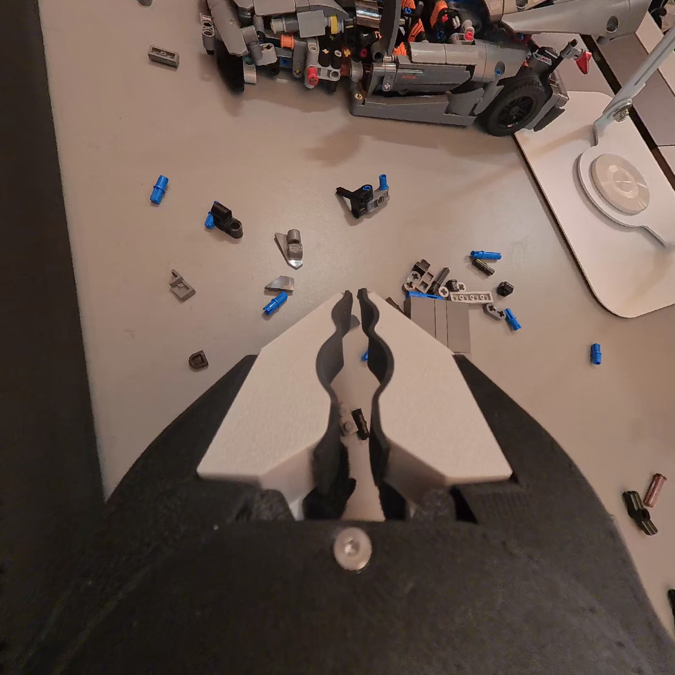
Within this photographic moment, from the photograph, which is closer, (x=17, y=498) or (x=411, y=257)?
(x=17, y=498)

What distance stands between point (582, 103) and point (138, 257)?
1.373 ft

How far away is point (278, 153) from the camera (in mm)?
210

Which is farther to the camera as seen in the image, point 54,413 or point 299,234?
point 299,234

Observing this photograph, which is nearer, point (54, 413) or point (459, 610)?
point (459, 610)

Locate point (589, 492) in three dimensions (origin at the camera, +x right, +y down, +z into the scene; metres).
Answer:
(0.048, 0.029, 0.060)

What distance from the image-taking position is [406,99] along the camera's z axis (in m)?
0.227

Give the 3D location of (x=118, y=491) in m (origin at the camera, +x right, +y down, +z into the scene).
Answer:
(-0.041, 0.029, 0.066)

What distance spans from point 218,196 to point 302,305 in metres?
0.083

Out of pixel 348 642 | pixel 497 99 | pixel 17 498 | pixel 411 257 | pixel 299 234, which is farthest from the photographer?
pixel 497 99

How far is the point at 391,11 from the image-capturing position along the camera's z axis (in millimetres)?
173

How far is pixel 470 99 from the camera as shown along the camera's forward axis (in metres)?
0.230

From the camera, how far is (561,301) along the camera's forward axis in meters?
0.231

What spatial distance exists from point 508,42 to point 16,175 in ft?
0.975

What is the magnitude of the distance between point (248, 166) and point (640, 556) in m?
0.340

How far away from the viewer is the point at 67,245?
0.165 meters

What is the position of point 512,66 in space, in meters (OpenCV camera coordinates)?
(0.123, -0.190, 0.211)

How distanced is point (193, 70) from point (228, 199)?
100 mm

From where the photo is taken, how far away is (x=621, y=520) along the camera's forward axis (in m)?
0.195

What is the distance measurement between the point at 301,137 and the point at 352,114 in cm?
4.7

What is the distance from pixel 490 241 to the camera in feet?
0.758

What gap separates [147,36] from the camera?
0.211m

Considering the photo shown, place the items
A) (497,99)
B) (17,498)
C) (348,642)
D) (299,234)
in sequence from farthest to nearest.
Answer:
(497,99), (299,234), (17,498), (348,642)
